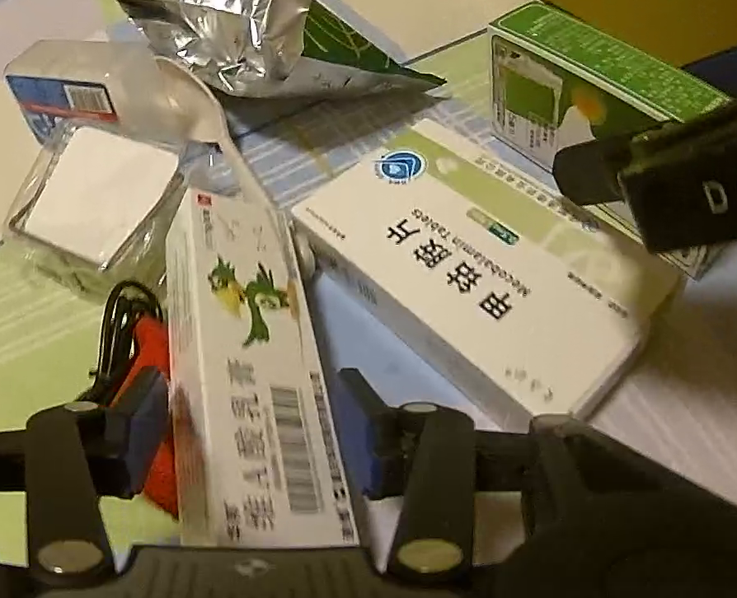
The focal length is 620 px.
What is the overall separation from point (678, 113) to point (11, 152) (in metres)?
0.322

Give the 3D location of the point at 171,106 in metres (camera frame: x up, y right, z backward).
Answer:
(0.088, -0.088, -0.260)

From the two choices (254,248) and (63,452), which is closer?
(63,452)

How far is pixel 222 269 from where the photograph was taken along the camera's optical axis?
17.2 cm

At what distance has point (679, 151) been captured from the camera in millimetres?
114

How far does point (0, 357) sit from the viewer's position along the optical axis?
0.700 feet

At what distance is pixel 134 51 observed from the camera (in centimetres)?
24.0

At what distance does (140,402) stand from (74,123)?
0.180 metres

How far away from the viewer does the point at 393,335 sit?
20.7 centimetres

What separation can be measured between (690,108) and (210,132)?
20.8 cm

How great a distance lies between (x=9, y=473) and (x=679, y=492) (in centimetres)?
10.1

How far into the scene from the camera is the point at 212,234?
7.05 inches

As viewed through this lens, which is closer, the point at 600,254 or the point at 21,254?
the point at 600,254

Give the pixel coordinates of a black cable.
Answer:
[110,347]

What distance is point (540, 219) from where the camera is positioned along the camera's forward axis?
0.643 ft

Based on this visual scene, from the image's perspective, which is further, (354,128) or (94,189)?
(354,128)

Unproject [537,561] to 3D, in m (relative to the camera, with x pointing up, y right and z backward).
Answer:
(-0.029, 0.020, -0.063)

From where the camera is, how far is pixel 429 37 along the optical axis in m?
0.311
